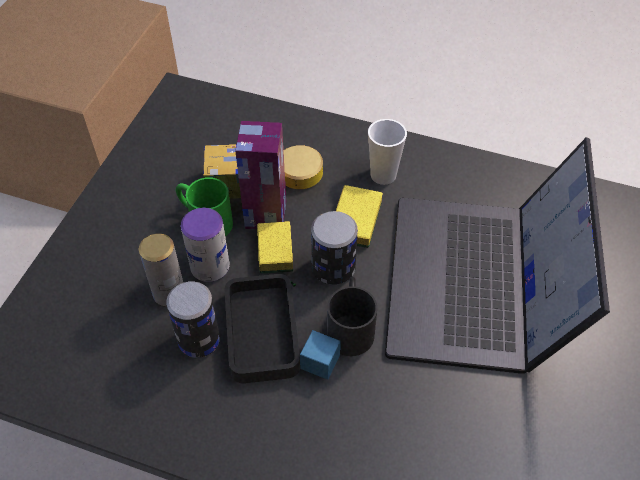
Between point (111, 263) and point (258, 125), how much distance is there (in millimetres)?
349

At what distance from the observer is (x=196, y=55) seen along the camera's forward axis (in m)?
3.05

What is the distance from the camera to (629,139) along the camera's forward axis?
9.106ft

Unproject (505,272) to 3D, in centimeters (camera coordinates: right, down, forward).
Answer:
(30.9, 5.4, 130.3)

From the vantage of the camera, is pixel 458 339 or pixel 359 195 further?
pixel 359 195

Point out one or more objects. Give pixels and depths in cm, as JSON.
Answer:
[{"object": "block", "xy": [320, 354], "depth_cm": 117.1}, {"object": "sponge", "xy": [275, 247], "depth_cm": 131.2}]

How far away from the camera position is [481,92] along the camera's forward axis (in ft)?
9.59

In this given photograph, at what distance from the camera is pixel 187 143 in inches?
59.06

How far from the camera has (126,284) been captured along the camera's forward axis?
1304 mm

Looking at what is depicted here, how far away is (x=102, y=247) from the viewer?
53.16 inches

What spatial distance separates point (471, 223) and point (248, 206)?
388mm

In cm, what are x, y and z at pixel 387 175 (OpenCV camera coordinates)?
(12.2, -11.6, 141.3)

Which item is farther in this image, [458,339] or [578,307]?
[458,339]

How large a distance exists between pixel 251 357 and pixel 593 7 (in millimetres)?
2628

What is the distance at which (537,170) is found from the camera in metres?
1.46

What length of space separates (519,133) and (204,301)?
6.342 feet

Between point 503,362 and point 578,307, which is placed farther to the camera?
point 503,362

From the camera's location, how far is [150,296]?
1.29 metres
